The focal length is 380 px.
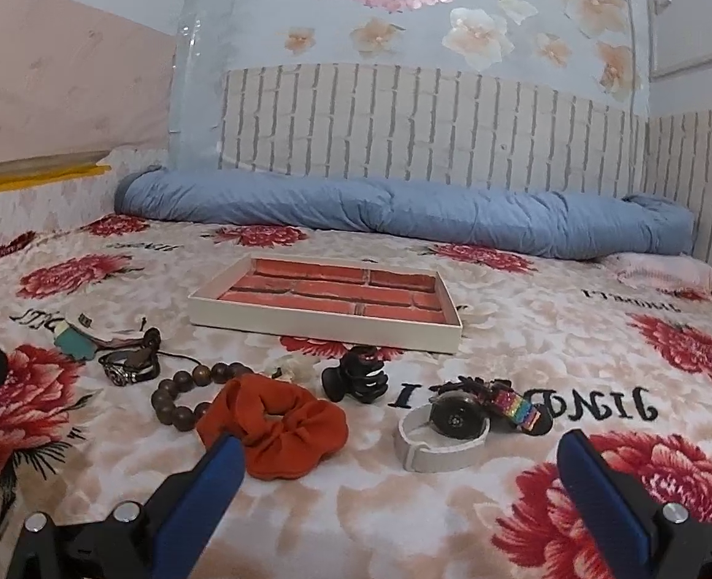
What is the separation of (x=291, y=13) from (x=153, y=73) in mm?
631

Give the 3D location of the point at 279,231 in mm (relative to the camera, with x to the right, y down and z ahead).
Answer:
(-212, -161, 1020)

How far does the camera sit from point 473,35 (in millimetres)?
1228

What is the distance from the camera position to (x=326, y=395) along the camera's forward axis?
0.325 meters

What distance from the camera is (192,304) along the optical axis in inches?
17.18

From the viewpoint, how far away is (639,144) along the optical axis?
120.7 cm

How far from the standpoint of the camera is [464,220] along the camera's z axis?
1033mm

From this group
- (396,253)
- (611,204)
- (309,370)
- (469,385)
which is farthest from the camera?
(611,204)

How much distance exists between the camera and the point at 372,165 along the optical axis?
4.799 ft

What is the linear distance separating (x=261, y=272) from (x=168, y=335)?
0.845 feet

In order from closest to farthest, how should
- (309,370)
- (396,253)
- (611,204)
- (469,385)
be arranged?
(469,385)
(309,370)
(396,253)
(611,204)

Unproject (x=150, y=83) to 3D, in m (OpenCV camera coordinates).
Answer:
(-0.873, -0.863, 1.231)

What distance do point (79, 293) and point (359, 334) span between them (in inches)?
19.09

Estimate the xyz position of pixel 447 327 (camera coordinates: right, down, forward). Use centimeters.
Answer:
(10.2, 4.2, 41.3)

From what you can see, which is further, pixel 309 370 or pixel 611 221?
pixel 611 221

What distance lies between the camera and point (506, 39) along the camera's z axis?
1.206m

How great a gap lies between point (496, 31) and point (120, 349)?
1.617 metres

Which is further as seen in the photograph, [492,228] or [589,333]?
[492,228]

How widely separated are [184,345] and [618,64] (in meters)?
1.818

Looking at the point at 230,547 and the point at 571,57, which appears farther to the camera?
the point at 571,57

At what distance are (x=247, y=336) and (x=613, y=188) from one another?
5.146 feet

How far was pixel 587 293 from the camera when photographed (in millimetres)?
695

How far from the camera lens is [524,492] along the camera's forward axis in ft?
0.667
